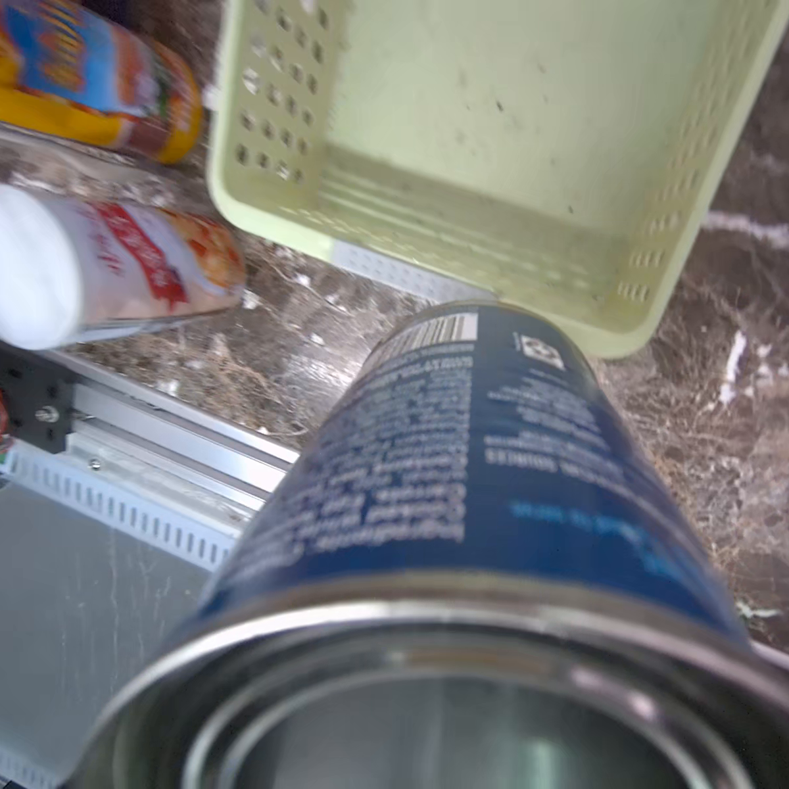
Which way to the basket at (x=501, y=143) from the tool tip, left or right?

For the basket at (x=501, y=143), it's right.

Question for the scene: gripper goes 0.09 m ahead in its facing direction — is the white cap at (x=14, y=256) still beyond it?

yes

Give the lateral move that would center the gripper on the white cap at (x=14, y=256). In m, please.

Probably 0.191 m to the left.

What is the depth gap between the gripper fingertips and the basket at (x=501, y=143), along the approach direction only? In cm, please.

22.4 cm from the fingertips.

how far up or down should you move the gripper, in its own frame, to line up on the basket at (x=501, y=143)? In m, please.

Move the gripper 0.095 m up.

